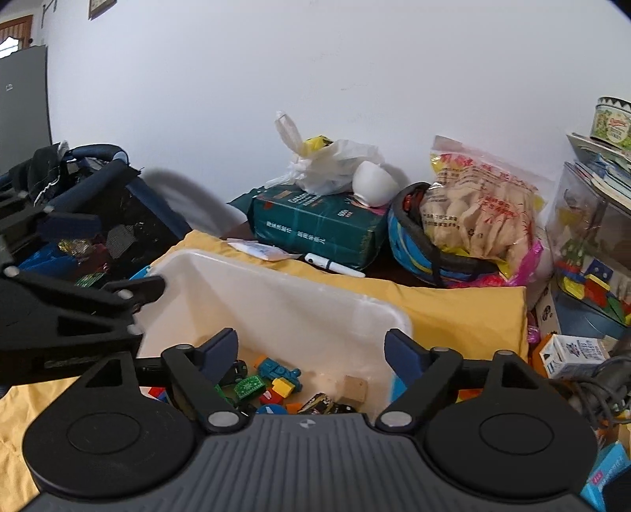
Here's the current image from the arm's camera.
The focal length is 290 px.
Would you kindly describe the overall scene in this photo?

A black gripper reaches toward a white plastic bin holding small colourful toy pieces, which sits on a yellow cloth. Behind it, against a pale wall, are a dark green package, a white plastic bag, a clear bag of food and other household items. More clutter, including a clear container of colourful pieces, is on the right.

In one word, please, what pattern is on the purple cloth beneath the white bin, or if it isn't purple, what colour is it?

Yellow

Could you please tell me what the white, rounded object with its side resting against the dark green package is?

A white cup

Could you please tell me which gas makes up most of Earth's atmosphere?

Nitrogen

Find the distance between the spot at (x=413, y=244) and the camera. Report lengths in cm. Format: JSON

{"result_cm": 45.3}

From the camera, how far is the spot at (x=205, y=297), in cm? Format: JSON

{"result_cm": 32.7}

